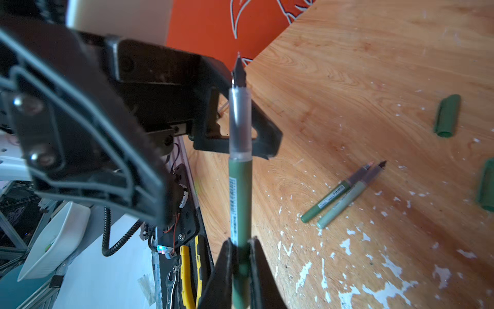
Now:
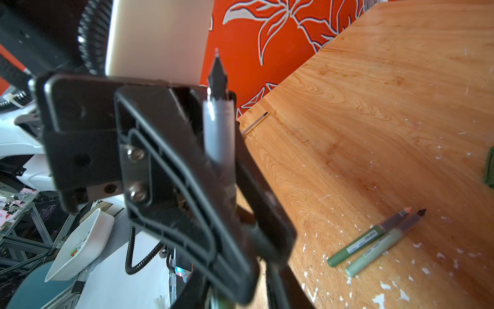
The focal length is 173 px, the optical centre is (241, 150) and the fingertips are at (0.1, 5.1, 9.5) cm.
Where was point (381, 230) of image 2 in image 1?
[348, 184]
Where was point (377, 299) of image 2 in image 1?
[343, 244]
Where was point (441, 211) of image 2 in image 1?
[398, 161]
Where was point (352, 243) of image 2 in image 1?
[322, 199]
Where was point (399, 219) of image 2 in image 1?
[363, 172]
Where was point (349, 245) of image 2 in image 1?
[319, 201]
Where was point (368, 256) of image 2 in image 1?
[336, 208]
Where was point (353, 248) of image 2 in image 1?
[324, 203]
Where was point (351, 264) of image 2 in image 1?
[322, 218]
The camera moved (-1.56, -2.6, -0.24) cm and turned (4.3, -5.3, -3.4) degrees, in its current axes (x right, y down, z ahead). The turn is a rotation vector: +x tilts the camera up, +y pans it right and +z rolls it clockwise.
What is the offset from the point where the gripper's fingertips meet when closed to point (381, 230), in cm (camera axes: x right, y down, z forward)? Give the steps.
Same point in image 1: (348, 184)
Lens distortion: small, but non-square pixels can throw off triangulation
Estimated depth ≈ 22.3 cm
Right of the camera ≈ 18.1 cm
Down from the camera ≈ 9.6 cm
Offset = (right, down, depth) - fingertips = (18.1, 9.6, 22.3) - (0.1, 5.1, 9.5) = (18.0, 4.5, 12.8) cm
Is that point where the fingertips would close? no
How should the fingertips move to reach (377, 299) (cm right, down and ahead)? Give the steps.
Same point in image 1: (343, 244)
Lens distortion: small, but non-square pixels can throw off triangulation
Estimated depth ≈ 19.8 cm
Right of the camera ≈ 15.5 cm
Down from the camera ≈ 15.9 cm
Offset = (right, down, depth) - fingertips = (15.5, 15.9, 19.8) - (0.1, 5.1, 9.5) = (15.4, 10.8, 10.3) cm
Is that point where the fingertips would close? no
